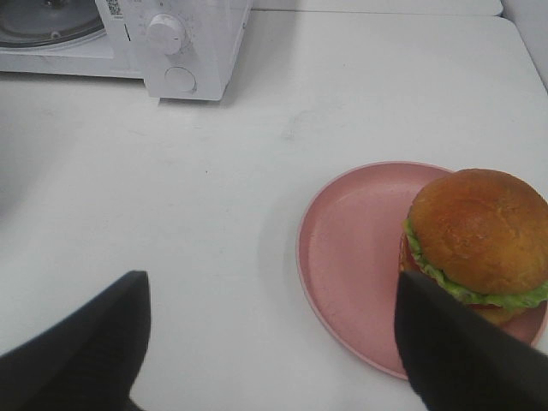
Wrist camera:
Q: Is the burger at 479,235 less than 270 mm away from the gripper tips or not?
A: Yes.
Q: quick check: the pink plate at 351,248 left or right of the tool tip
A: That's right.
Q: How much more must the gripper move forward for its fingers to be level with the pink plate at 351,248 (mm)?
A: The pink plate at 351,248: 239 mm.
